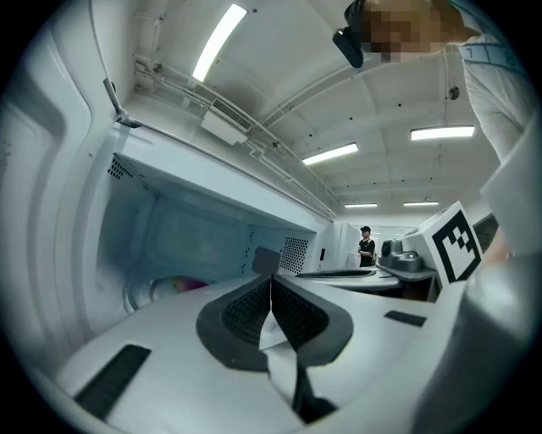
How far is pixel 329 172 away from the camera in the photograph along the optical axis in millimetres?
4157

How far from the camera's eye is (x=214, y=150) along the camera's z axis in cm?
263.1

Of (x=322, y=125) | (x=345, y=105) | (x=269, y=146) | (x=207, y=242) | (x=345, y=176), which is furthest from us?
(x=345, y=176)

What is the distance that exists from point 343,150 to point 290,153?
173.7 centimetres

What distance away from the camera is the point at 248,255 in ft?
1.25

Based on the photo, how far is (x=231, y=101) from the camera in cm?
208.3

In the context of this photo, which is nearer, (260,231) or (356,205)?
(260,231)

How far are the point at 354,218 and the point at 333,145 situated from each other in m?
3.55

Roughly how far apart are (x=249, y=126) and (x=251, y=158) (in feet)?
3.58

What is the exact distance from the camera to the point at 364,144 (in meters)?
2.56

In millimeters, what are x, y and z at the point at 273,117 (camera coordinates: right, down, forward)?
(39, -2160, 2430)

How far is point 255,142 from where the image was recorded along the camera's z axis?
2714 mm

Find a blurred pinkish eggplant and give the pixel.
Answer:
(179, 285)

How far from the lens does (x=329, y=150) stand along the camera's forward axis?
222.2 centimetres

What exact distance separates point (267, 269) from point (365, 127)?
344.5 cm

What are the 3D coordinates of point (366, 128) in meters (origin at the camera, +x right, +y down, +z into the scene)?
(2.102, -1.918, 2.121)

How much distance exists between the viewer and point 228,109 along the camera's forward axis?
188.7 cm

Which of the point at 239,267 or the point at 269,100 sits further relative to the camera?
the point at 269,100
